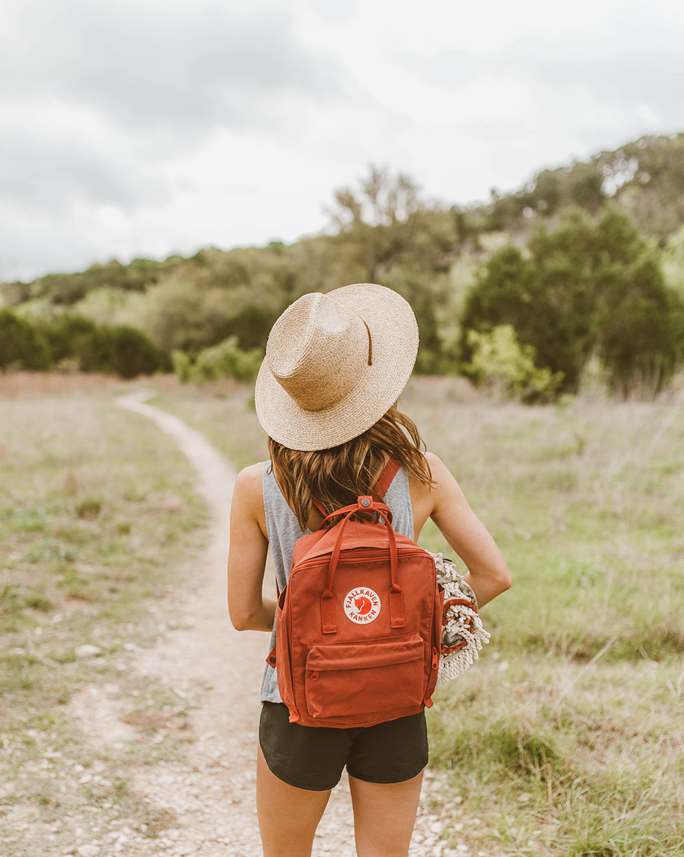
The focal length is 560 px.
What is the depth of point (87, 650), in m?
3.691
